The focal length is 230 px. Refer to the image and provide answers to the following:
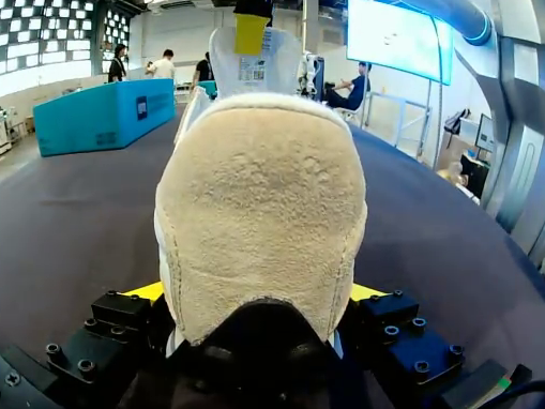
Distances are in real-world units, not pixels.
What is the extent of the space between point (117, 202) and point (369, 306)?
0.837 feet

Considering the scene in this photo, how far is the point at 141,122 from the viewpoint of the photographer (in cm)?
44.3

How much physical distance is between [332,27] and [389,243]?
6.32m

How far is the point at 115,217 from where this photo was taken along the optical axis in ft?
0.62

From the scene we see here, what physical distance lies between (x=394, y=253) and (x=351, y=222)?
5.96 inches

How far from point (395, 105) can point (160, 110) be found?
3.72 m

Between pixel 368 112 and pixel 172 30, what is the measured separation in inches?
215.29

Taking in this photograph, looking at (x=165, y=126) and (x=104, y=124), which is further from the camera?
(x=165, y=126)

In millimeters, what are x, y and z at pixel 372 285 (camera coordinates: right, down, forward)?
(73, 59, 147)

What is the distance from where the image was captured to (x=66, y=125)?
32.2cm

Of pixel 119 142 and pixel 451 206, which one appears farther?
pixel 119 142

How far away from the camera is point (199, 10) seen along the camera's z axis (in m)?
4.20

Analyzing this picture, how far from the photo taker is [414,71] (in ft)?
4.61

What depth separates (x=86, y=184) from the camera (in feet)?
0.79

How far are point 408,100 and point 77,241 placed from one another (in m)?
3.76

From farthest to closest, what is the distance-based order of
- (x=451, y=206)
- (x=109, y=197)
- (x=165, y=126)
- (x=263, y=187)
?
(x=165, y=126) > (x=451, y=206) > (x=109, y=197) > (x=263, y=187)

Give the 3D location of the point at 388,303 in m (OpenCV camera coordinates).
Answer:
(0.042, 0.035, 0.068)

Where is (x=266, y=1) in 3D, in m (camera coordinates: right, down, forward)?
(-0.001, -0.159, 0.125)

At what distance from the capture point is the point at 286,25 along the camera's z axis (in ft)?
15.49

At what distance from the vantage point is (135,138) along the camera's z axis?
425 mm

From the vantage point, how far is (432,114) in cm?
246.9

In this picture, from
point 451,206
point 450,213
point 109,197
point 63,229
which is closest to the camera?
point 63,229

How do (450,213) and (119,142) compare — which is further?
(119,142)
